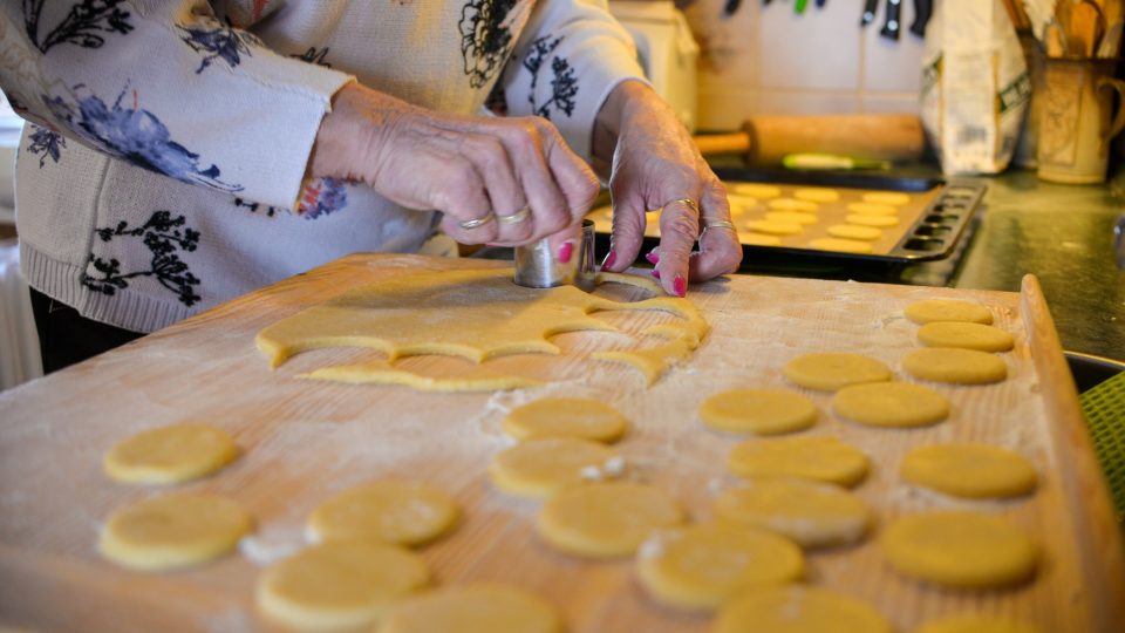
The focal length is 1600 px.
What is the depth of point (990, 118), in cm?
164.8
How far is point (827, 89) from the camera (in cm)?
180.1
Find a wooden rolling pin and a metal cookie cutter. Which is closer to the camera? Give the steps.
Wooden rolling pin: pixel (822, 137), depth ≈ 168.2 cm
Metal cookie cutter: pixel (553, 269), depth ≈ 107.5 cm
Compare the depths: 107.5 < 168.2
Closer to the camera: metal cookie cutter
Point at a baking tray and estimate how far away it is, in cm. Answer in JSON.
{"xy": [893, 245], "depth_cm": 130.0}
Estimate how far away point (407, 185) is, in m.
0.953
